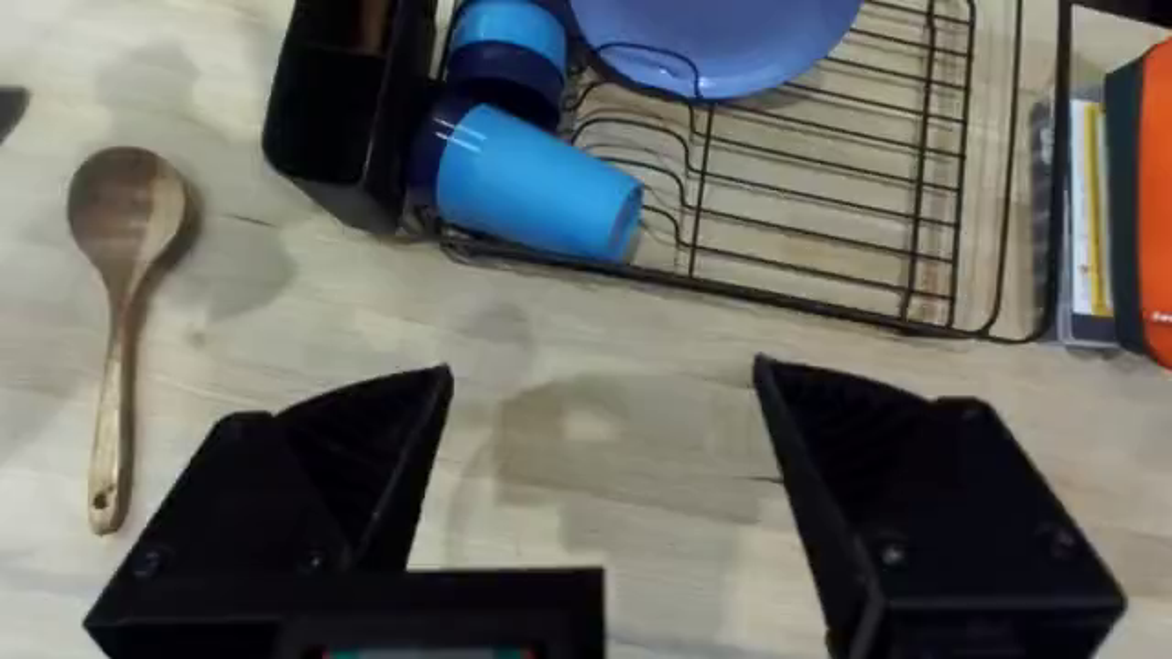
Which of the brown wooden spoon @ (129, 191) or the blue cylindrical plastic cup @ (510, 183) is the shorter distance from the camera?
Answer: the blue cylindrical plastic cup
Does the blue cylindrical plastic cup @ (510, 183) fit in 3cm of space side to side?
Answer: no
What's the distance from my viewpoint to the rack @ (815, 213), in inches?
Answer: 19.2in
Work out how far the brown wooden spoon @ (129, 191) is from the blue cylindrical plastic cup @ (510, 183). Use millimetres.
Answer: 263mm
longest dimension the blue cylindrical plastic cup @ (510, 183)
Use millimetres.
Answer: 134mm
